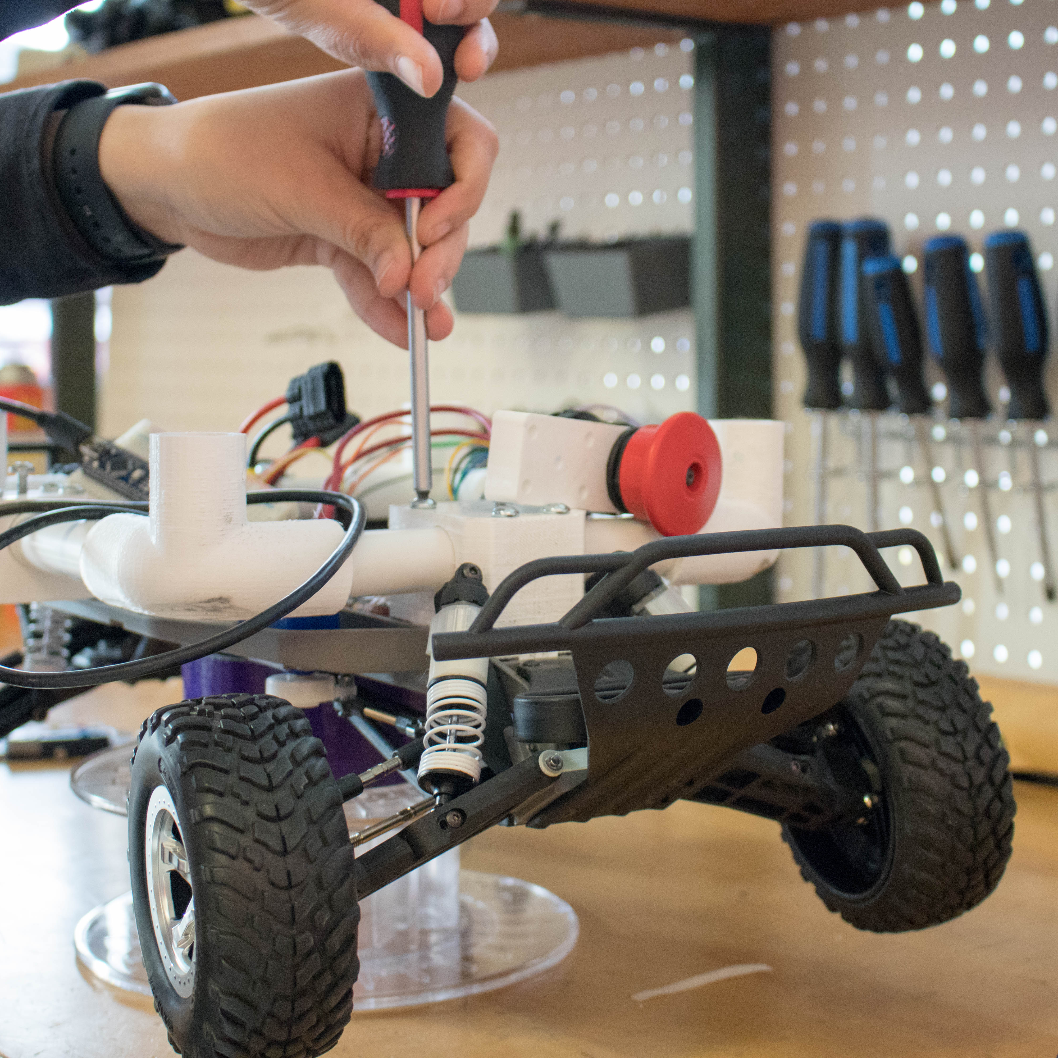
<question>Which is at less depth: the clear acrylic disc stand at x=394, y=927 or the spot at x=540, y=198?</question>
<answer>the clear acrylic disc stand at x=394, y=927</answer>
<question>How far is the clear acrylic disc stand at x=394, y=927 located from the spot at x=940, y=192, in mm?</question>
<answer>591 mm</answer>
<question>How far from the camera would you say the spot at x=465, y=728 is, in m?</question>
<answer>0.691 m</answer>
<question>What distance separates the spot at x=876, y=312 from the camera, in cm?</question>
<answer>116.8 cm</answer>
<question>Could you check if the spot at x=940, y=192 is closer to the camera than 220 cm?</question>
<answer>yes</answer>
